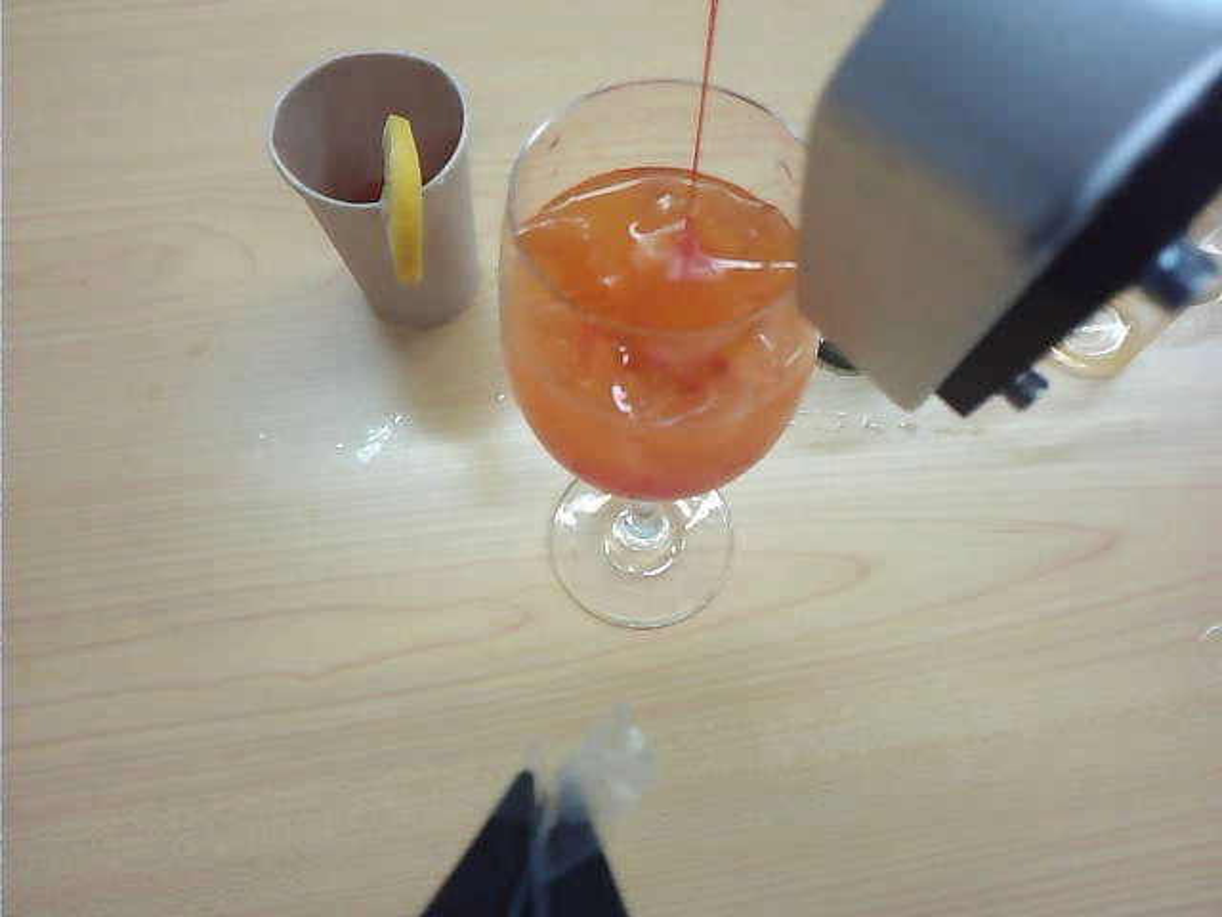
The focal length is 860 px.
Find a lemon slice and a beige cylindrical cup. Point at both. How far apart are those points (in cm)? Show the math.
Lemon slice: at (401, 161), depth ≈ 27.6 cm
Beige cylindrical cup: at (325, 134), depth ≈ 34.3 cm
Difference across the image ≈ 5.8 cm
Depth difference = 34.3 - 27.6 = 6.7 cm
Straight-line distance = √(difference across the image² + depth difference²) = √(5.8² + 6.7²) = 8.9 cm
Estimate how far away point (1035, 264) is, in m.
0.073
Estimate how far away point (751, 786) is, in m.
0.312
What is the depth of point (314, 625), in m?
0.334
